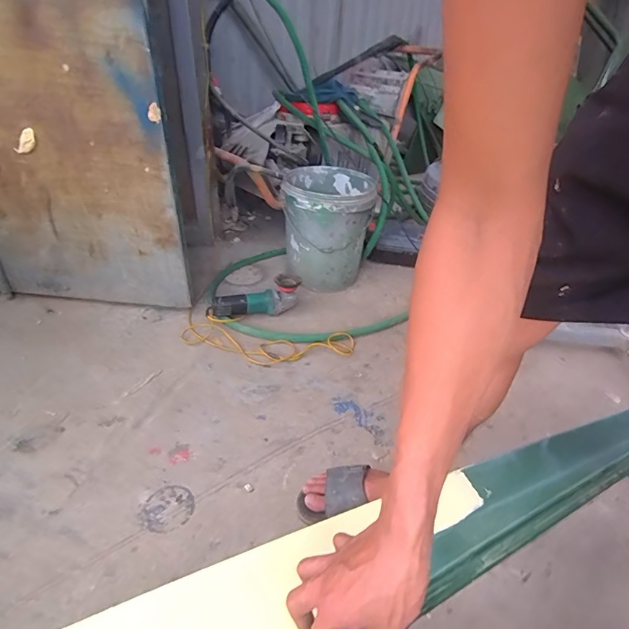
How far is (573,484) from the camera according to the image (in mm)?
606

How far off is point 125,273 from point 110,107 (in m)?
0.462

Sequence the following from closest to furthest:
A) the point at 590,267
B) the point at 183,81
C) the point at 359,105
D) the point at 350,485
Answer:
the point at 590,267, the point at 350,485, the point at 183,81, the point at 359,105

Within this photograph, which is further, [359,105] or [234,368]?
[359,105]

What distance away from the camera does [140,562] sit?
2.367ft

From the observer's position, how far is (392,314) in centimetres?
134.0

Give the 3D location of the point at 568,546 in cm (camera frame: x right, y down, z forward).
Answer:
(46.4, 42.5, 77.5)

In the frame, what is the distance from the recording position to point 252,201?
2000mm

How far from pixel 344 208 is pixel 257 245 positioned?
56.2 cm

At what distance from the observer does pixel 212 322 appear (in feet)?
4.092

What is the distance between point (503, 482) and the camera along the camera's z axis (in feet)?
1.934

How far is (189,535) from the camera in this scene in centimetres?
76.3

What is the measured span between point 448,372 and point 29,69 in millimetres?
1190

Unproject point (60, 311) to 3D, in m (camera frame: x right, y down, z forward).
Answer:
(-0.772, -0.008, 1.289)

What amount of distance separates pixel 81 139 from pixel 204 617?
3.576 ft

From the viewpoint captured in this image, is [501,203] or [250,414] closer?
[501,203]

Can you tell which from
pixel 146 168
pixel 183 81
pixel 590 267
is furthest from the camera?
pixel 183 81

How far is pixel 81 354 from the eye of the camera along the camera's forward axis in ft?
3.733

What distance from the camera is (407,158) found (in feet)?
8.795

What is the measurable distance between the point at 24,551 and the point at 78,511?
0.093m

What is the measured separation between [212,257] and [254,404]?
808 millimetres

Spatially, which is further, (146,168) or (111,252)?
(111,252)

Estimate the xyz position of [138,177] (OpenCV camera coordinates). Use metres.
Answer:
(-0.457, -0.354, 1.095)
